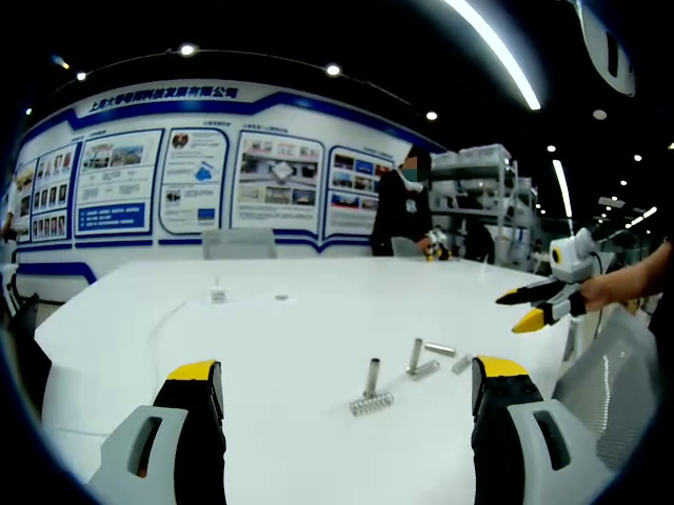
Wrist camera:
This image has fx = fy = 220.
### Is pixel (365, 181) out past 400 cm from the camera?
Nope

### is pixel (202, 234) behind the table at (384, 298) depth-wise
Yep

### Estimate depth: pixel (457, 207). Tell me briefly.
Pixel (457, 207) is at a depth of 225.7 cm.

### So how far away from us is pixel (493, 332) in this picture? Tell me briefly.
Pixel (493, 332) is at a depth of 40.6 cm.

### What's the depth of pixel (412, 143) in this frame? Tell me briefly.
The depth of pixel (412, 143) is 296.2 cm.

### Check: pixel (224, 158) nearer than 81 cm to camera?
Nope

